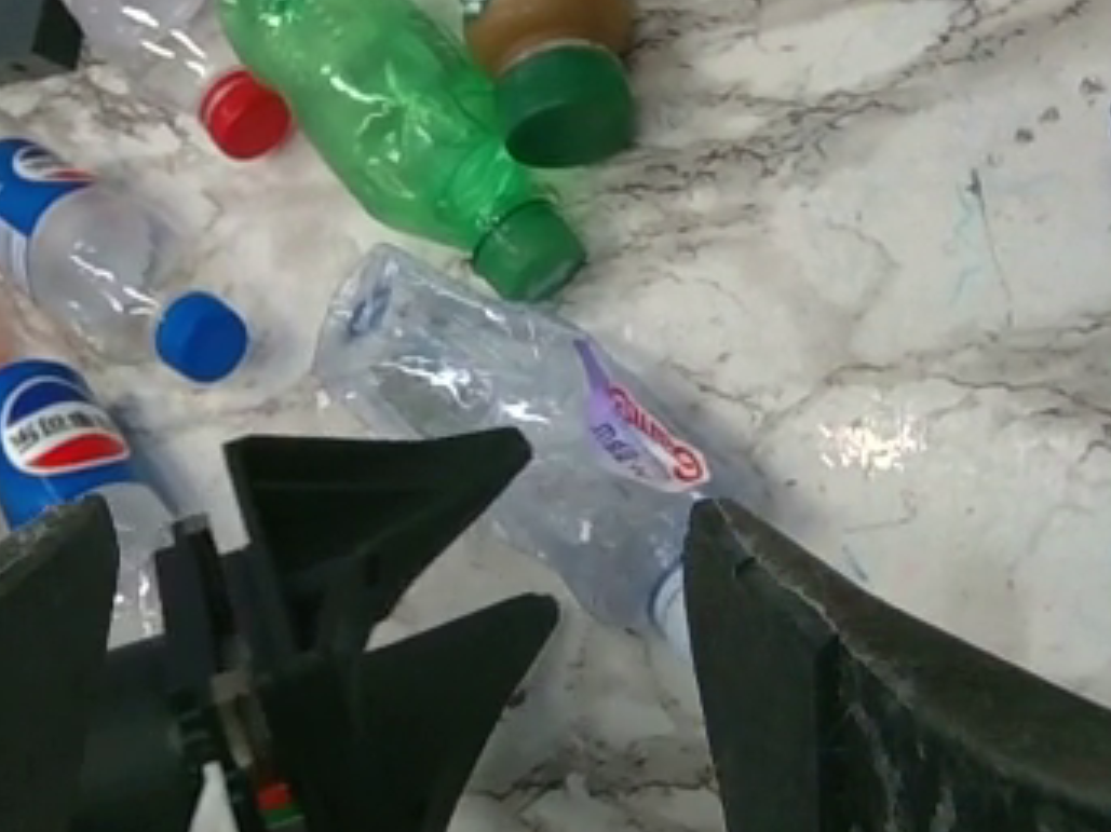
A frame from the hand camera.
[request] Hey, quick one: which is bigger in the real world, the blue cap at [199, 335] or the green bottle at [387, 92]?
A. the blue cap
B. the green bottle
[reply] B. the green bottle
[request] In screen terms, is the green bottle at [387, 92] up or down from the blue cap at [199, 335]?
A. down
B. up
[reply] B. up
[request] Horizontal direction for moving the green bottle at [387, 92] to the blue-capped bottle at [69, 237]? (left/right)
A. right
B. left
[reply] B. left
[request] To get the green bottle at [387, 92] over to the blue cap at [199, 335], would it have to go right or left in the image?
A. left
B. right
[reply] A. left
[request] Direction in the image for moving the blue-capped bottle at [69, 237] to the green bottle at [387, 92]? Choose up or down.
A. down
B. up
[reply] B. up
